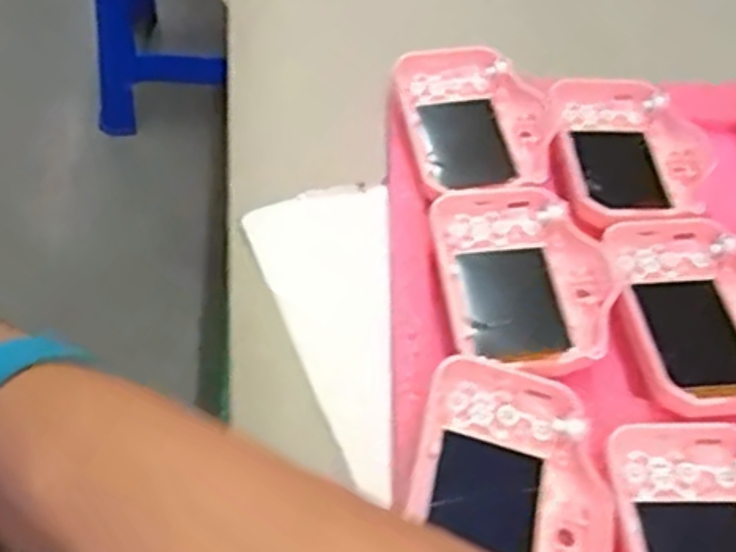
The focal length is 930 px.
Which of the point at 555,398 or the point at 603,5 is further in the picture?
the point at 603,5

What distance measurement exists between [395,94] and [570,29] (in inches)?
6.71

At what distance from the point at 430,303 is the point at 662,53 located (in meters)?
0.260

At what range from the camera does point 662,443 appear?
30.4 cm

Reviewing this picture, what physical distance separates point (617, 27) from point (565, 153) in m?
0.177

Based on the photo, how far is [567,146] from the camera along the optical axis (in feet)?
1.254

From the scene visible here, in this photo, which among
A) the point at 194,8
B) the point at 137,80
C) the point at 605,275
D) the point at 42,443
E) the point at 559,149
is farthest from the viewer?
the point at 194,8

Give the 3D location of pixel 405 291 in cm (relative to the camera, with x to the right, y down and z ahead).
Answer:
(1.4, 0.6, 35.3)

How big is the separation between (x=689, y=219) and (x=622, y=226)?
26 mm

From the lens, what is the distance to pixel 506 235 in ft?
1.197

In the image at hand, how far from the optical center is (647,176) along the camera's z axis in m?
0.401

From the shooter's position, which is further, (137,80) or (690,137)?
(137,80)

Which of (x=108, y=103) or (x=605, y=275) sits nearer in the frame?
(x=605, y=275)

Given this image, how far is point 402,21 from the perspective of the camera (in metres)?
0.499

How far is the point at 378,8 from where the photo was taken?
19.83 inches

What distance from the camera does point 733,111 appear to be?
424 millimetres

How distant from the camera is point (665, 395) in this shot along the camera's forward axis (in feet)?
1.011

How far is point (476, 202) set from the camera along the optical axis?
36.8 cm

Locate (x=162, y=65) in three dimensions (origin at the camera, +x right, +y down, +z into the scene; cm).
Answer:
(-30.8, -31.6, 140.1)

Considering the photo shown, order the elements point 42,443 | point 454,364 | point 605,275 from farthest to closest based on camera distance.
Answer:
point 605,275, point 454,364, point 42,443

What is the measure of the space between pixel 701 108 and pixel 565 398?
0.643ft

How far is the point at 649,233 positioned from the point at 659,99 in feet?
0.256

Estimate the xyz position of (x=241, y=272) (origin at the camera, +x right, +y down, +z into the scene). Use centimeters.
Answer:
(-5.0, -0.2, 37.3)
